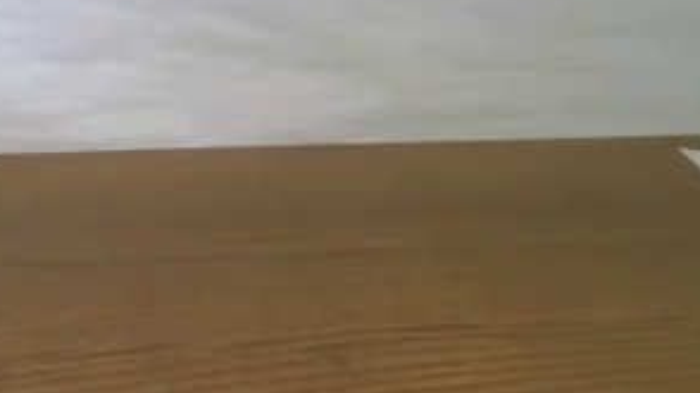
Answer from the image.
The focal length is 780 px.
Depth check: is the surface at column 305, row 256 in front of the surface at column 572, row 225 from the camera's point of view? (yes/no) yes
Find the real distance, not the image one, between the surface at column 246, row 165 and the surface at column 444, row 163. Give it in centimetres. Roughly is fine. 16
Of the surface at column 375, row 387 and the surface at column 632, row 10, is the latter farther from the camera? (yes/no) yes
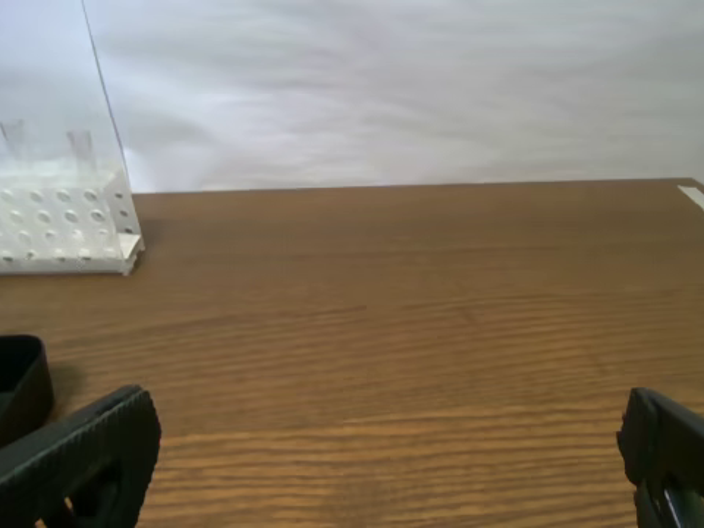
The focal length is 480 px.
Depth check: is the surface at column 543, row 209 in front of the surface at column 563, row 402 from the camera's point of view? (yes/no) no
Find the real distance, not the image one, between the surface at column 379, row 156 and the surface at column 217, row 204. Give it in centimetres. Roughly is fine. 21
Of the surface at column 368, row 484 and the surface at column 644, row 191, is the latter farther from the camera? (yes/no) yes
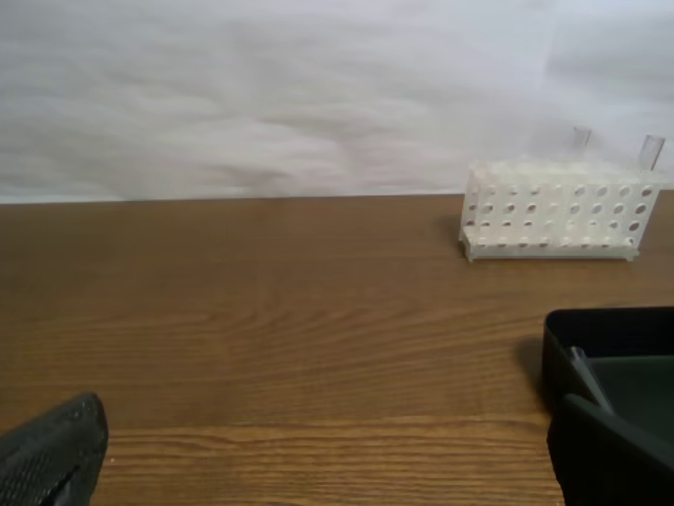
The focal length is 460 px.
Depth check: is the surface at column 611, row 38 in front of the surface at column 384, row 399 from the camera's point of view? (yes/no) no
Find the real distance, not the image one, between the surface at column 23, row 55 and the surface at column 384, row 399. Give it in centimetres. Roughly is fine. 57
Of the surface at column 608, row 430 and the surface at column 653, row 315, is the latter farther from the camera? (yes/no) yes
